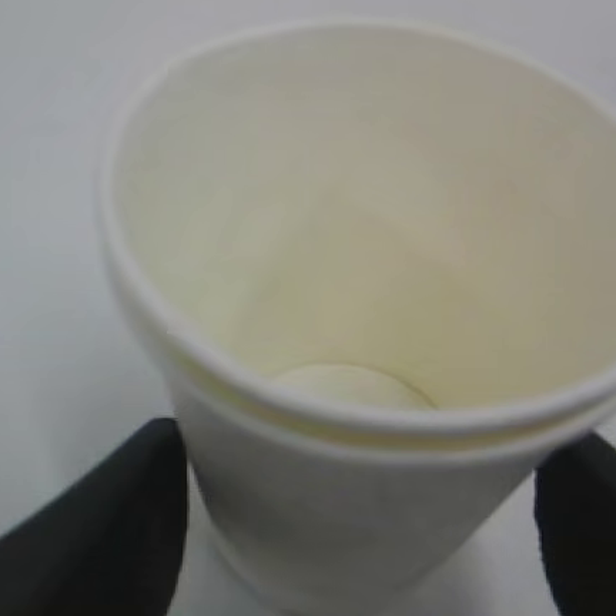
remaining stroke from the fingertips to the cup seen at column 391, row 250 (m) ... 0.03
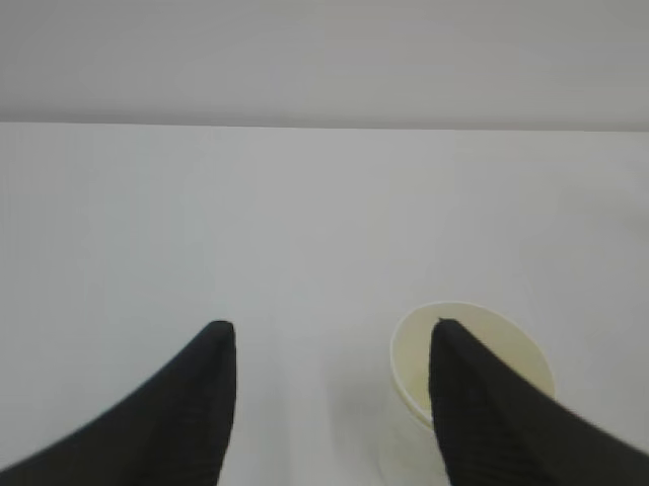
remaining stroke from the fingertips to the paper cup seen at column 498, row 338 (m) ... 0.11
